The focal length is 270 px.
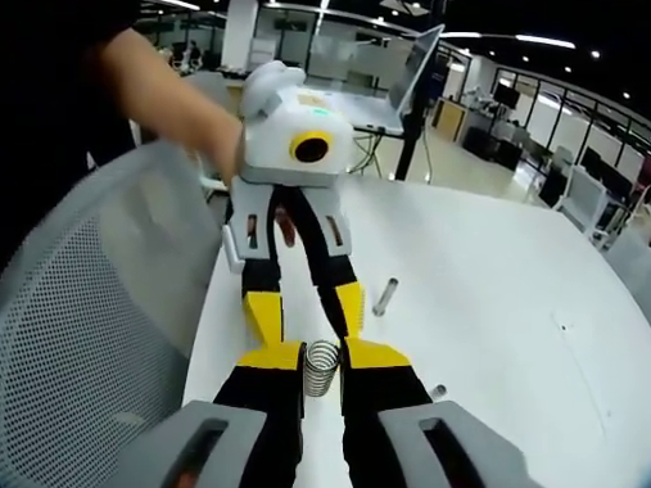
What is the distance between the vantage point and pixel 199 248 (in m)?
0.34

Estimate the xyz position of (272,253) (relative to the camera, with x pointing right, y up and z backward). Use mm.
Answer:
(-35, -7, -182)

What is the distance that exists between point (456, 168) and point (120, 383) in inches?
162.21

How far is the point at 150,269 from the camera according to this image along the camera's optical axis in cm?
24.6

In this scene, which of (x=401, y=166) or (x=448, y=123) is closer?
(x=401, y=166)

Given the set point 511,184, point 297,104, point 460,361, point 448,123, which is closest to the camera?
point 297,104

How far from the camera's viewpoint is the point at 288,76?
0.509 feet

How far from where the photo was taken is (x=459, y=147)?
4655 mm

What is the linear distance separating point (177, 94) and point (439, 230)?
0.51m

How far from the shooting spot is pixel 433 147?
415.2cm

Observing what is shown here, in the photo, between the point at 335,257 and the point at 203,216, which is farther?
the point at 203,216

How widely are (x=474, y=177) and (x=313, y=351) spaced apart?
4072 mm

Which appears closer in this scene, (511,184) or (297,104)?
(297,104)

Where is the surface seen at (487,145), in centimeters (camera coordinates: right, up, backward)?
(310.6, 179.2, -427.6)

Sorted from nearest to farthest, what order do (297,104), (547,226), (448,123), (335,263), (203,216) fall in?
(297,104) < (335,263) < (203,216) < (547,226) < (448,123)

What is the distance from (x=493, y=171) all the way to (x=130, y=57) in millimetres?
5075

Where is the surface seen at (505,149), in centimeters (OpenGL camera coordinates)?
(353.4, 174.6, -423.3)

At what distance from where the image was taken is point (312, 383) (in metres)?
0.13

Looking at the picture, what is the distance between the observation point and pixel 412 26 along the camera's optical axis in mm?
4290

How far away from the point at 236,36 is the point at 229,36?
0.596ft

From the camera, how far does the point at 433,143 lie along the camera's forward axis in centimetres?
437.1

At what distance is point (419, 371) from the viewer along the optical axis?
0.27 metres

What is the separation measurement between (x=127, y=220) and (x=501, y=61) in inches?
286.88
